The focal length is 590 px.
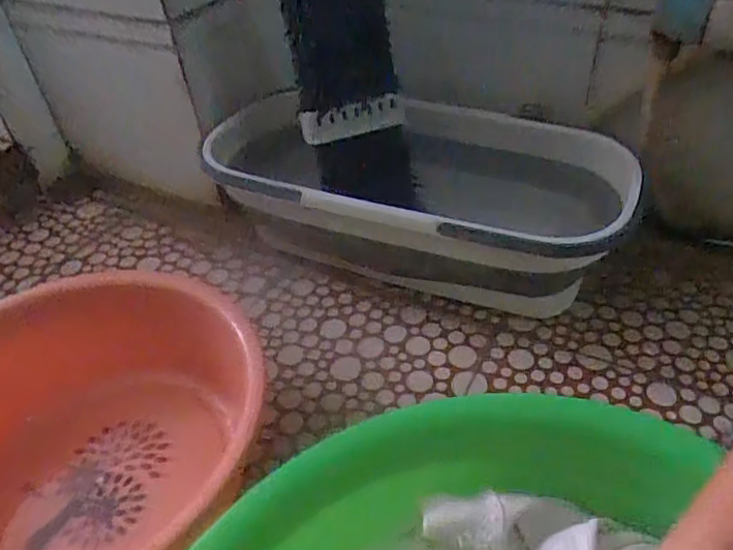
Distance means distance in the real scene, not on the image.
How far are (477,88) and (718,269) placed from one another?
396 millimetres

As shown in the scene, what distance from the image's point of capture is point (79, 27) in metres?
0.842

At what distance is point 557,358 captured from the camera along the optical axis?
68.2 cm

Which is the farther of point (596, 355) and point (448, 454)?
point (596, 355)

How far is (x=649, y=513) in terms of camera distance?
40.8 centimetres

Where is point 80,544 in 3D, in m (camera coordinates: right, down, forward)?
(-0.262, 0.247, 0.569)

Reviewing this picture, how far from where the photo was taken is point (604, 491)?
41.8cm

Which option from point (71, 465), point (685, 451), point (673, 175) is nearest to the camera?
point (685, 451)

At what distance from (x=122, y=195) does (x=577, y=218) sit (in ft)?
2.320

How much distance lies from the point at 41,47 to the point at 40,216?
25.2 centimetres

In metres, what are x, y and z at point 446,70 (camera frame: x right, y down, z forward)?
(0.091, -0.232, 0.669)

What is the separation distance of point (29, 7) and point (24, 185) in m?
0.266

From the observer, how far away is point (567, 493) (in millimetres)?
424

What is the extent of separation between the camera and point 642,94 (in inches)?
28.82

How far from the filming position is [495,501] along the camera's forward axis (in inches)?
16.71

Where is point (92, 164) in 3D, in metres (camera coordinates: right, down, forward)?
(-0.446, -0.180, 1.013)

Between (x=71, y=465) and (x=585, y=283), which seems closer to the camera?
(x=71, y=465)

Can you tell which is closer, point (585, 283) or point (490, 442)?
point (490, 442)

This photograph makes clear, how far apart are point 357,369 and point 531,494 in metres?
0.302

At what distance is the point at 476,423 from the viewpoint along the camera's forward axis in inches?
16.99

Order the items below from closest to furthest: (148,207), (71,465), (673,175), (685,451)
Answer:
(685,451), (71,465), (673,175), (148,207)

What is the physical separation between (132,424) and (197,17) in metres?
0.474

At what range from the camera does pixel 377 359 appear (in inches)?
28.04
